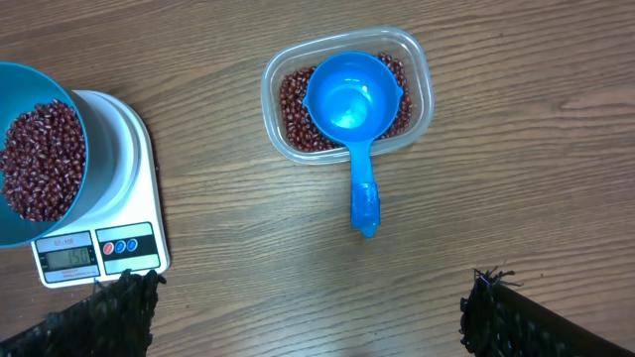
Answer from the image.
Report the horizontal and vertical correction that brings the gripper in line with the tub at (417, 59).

9.5 cm right and 4.6 cm up

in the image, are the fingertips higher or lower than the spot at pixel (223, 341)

higher

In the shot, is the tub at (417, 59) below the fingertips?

no

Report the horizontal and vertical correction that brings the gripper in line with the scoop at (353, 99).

3.9 cm right and 0.4 cm up

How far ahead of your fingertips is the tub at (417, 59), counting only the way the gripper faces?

24.9 cm

